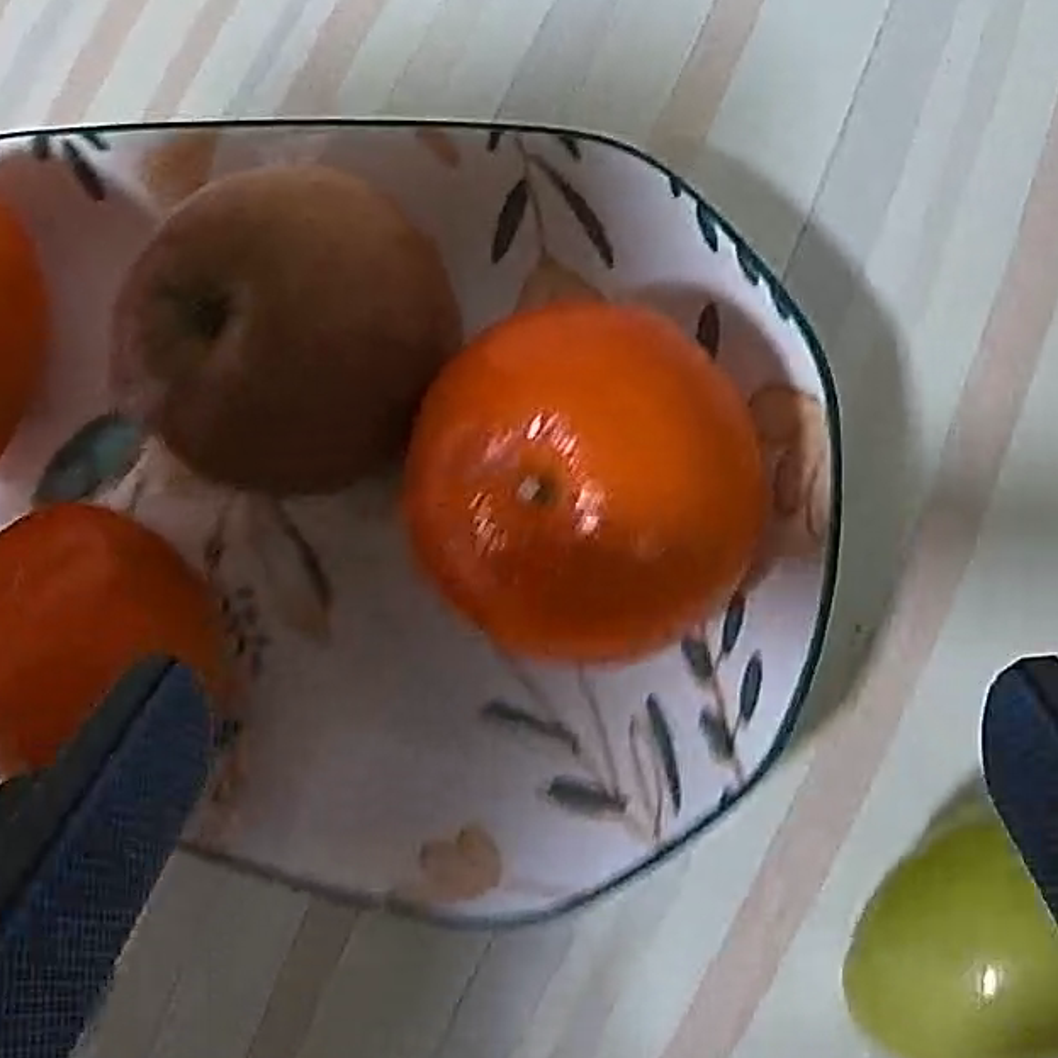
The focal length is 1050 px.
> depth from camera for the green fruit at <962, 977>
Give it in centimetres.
Maybe 14.2 centimetres.
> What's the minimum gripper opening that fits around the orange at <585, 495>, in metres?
I'd estimate 0.059 metres.
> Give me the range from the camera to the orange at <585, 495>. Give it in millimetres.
It's roughly 160 millimetres from the lens.
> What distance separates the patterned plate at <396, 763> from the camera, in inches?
The patterned plate at <396, 763> sits about 8.0 inches away.
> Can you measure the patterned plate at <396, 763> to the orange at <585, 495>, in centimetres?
Somewhere around 8.4 centimetres.
